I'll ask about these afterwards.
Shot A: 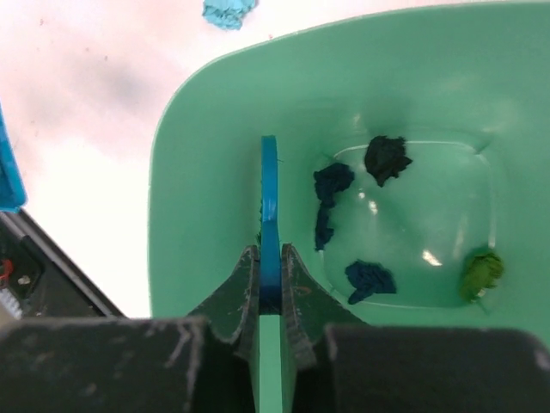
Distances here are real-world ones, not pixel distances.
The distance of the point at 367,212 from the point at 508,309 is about 0.157 m.
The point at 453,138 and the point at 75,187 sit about 0.492 m from each other.
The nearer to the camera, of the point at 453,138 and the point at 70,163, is the point at 453,138.
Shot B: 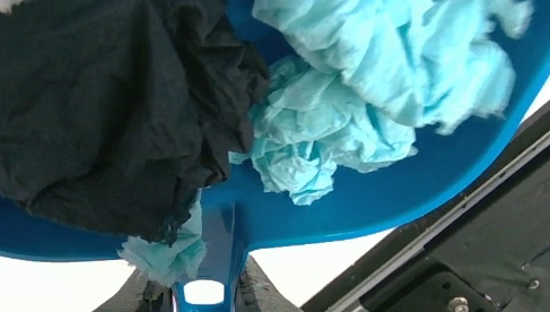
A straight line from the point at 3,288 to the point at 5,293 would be 0.005 m long.
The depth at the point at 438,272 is 0.362 m.
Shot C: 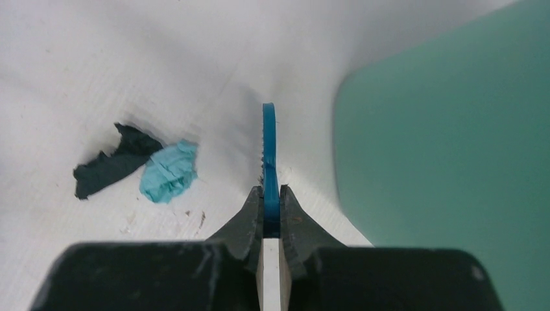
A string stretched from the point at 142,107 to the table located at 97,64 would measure 0.050 m.
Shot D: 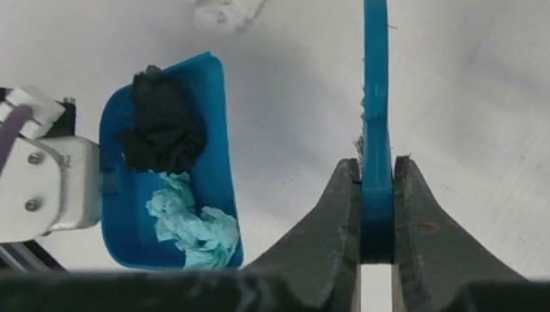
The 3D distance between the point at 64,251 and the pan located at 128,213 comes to 0.225 m.
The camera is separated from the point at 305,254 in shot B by 0.345 m.
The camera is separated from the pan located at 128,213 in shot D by 0.384 m.
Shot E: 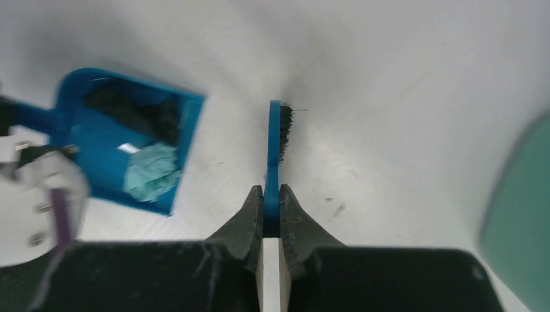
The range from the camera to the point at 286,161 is 0.268 m.
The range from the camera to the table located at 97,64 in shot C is 0.242 m.
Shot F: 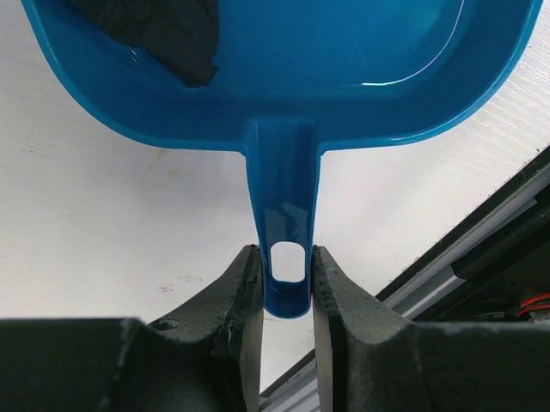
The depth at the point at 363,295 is 0.093 m.
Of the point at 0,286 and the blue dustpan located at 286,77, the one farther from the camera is the point at 0,286.
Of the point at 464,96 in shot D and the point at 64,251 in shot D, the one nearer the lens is the point at 464,96 in shot D.
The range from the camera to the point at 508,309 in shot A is 0.333 m.
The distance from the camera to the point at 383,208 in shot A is 0.383 m.
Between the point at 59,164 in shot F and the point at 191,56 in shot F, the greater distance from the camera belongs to the point at 59,164 in shot F.
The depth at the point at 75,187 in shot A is 0.526 m.
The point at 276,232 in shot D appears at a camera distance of 0.448 m.
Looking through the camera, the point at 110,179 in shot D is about 0.386 m away.
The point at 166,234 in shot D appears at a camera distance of 0.340 m.
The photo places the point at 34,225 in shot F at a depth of 0.184 m.
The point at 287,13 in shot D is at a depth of 0.421 m.
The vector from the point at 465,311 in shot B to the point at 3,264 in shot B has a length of 0.342 m.
